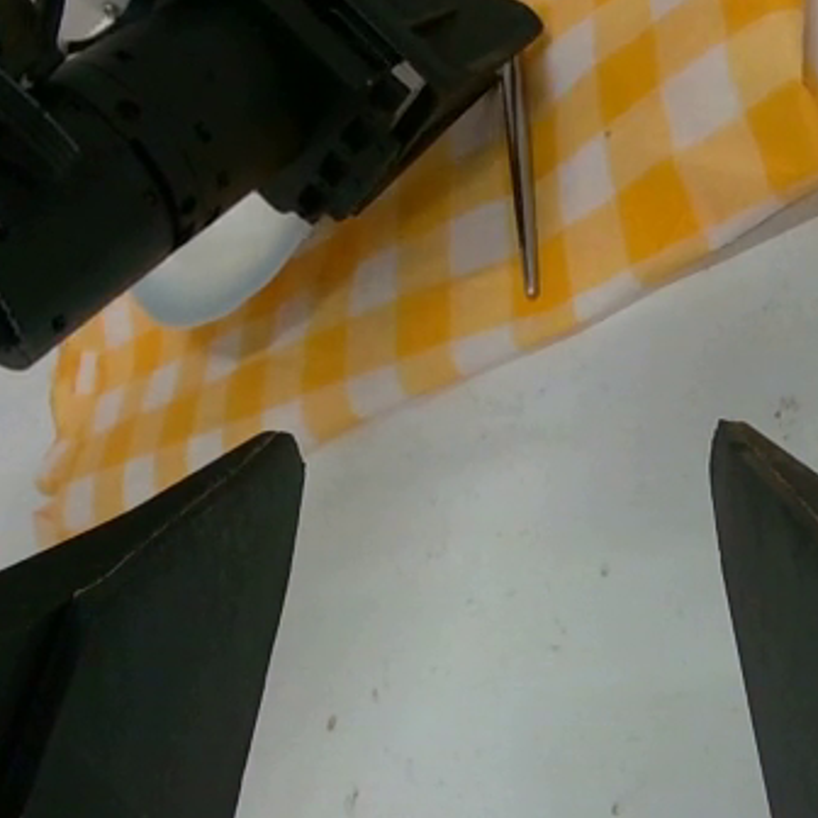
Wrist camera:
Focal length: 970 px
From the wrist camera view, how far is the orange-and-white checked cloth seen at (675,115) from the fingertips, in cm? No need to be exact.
Roughly 16 cm
